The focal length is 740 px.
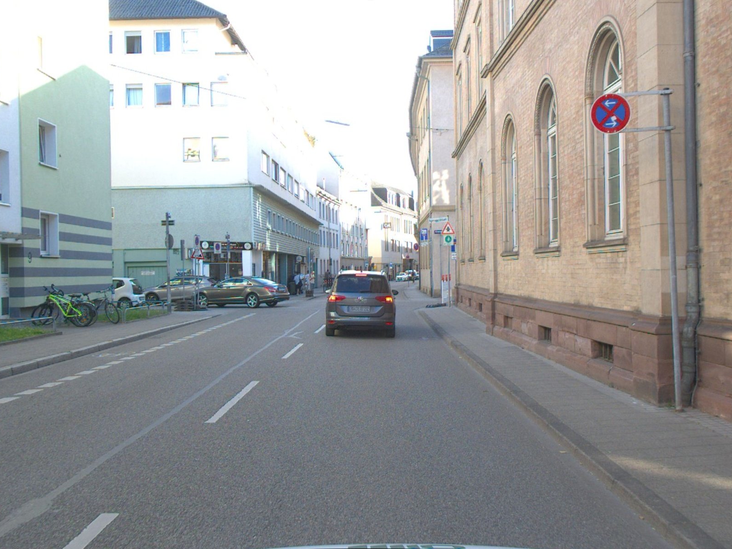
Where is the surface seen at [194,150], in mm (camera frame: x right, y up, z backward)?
(-10455, 7192, -45081)

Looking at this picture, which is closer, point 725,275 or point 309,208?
point 725,275

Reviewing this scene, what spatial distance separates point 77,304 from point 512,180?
531 inches

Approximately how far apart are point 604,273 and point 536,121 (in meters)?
4.28

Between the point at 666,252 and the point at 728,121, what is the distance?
1.46 metres

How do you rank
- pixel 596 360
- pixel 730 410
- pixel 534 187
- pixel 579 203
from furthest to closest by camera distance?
pixel 534 187
pixel 579 203
pixel 596 360
pixel 730 410

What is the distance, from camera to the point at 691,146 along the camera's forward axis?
26.2ft

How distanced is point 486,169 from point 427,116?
26.2 m

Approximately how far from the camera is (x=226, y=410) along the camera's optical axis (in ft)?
27.5

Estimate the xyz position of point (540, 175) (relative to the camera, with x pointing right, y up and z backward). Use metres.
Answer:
(3.18, 1.71, -13.46)

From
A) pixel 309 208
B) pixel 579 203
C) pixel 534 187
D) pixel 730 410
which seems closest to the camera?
pixel 730 410

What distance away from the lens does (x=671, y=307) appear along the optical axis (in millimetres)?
7901

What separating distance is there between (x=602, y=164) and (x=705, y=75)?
2.76 meters

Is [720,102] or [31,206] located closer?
[720,102]

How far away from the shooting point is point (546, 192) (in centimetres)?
1346

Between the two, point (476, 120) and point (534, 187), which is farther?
point (476, 120)

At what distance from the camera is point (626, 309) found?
9.36 m

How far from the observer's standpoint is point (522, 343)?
14365mm

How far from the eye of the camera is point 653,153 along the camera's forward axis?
8.29 metres

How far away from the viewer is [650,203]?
8.59 metres

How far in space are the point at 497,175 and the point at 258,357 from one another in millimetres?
7160

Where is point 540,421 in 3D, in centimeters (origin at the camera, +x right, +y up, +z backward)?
(188, -151, -796)

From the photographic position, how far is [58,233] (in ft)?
78.8
